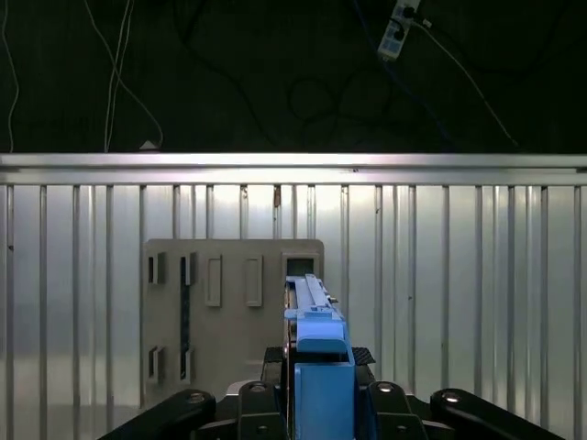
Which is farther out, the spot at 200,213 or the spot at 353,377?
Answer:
spot at 200,213
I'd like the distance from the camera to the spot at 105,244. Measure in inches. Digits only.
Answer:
17.0
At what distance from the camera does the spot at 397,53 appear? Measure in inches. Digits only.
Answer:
49.0
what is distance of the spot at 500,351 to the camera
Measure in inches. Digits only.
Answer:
17.0
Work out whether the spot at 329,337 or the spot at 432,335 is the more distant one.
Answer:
spot at 432,335
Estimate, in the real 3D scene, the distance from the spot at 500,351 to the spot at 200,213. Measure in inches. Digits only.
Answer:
15.5
